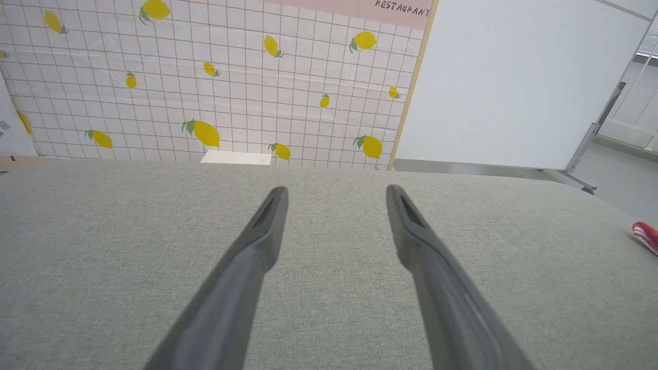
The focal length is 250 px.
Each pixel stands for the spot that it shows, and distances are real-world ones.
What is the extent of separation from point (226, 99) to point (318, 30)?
0.362 meters

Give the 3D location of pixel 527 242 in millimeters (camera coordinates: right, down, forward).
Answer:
(250, 84, 308)

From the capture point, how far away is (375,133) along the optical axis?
36.99 inches

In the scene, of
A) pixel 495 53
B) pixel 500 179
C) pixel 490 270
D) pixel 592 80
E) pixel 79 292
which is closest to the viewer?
pixel 79 292

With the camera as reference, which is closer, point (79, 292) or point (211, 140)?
point (79, 292)

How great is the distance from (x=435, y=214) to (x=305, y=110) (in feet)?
2.090

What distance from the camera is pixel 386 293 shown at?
0.219 m

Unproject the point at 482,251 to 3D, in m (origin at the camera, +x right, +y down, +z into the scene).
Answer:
(0.176, 0.086, 0.283)

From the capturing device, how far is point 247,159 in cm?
84.6

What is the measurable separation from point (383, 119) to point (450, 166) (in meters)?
0.584

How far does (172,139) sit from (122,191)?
0.645 metres

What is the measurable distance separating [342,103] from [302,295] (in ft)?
2.462

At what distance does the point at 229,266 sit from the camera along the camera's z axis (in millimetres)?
71

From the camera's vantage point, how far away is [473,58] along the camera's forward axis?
1.022 meters

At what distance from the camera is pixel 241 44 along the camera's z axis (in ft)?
2.413

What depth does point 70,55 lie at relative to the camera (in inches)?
26.81

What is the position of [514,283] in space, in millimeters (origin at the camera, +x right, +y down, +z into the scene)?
(190, 110, 248)

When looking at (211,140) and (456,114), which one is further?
(456,114)

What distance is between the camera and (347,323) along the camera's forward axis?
192 millimetres

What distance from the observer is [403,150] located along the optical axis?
1188mm

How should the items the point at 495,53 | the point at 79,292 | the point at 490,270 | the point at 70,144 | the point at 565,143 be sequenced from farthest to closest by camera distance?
the point at 565,143, the point at 495,53, the point at 70,144, the point at 490,270, the point at 79,292

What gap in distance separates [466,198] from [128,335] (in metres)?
0.431
